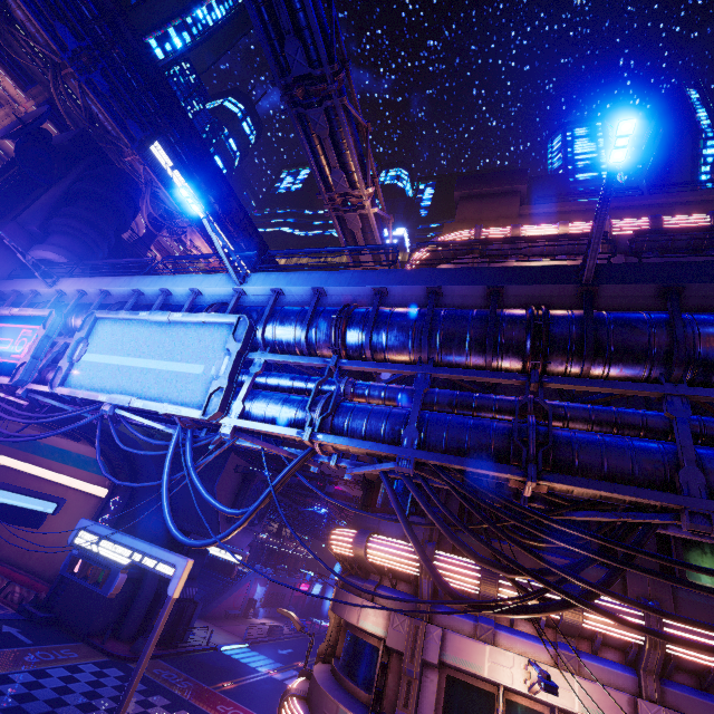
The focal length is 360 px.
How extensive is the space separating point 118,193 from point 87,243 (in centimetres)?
427

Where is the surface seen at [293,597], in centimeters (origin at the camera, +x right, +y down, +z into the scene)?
(-962, 3668, 5447)

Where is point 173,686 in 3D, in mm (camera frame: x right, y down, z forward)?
(-10707, 19233, 20828)

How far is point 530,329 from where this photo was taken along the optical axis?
8117mm

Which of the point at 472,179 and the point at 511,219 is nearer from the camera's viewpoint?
the point at 511,219

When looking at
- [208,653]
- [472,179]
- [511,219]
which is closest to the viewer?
[511,219]

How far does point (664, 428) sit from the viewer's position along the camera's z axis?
7.64m

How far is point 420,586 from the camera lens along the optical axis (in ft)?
31.9

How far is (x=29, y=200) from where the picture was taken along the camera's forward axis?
833 inches

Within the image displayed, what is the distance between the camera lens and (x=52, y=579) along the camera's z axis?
2719 cm

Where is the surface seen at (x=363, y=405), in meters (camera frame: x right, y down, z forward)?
(0.16, 1.28, 9.39)

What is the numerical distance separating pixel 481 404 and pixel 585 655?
21.0 ft

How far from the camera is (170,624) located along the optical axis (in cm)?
2642

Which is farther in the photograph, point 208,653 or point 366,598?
point 208,653

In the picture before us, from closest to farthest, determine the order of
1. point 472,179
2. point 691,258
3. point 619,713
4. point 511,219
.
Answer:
1. point 619,713
2. point 691,258
3. point 511,219
4. point 472,179

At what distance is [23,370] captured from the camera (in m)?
12.7

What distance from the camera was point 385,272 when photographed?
33.4 ft

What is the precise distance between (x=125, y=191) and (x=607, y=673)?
3006 cm

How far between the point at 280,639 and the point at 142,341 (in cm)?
4084

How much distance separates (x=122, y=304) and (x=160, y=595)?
2453 cm

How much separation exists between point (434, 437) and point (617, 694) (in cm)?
681

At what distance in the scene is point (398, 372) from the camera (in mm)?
9234

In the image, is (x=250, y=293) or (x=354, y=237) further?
(x=354, y=237)
